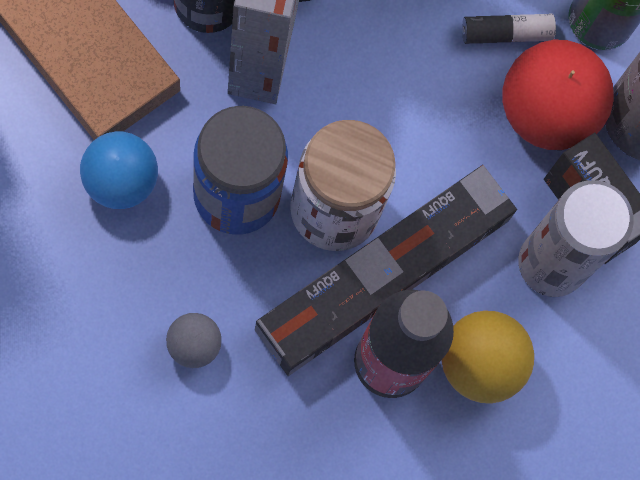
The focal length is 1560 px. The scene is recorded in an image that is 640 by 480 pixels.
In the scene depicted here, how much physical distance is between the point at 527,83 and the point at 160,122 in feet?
0.909

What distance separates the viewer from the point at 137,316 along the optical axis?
1141 mm

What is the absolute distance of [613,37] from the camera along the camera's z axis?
1196 millimetres

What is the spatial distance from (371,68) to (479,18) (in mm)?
92

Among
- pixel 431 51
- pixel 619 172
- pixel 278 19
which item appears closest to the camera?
pixel 278 19

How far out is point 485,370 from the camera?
1.088 meters

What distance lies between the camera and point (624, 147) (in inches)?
46.96

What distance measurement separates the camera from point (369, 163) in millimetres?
1062

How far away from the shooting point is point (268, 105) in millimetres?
1191

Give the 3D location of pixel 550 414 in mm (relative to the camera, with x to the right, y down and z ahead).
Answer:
(170, 129, 1148)

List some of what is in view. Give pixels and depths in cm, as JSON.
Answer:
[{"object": "can", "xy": [575, 238], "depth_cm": 104.3}]

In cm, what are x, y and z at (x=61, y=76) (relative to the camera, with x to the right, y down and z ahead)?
(-19.2, -12.1, 115.5)

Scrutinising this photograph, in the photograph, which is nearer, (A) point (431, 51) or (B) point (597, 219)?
(B) point (597, 219)

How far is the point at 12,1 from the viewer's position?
116.7 centimetres

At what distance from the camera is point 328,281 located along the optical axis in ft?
3.682

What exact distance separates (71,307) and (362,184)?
24.2cm

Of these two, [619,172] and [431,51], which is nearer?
[619,172]

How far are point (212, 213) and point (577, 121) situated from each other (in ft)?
0.901
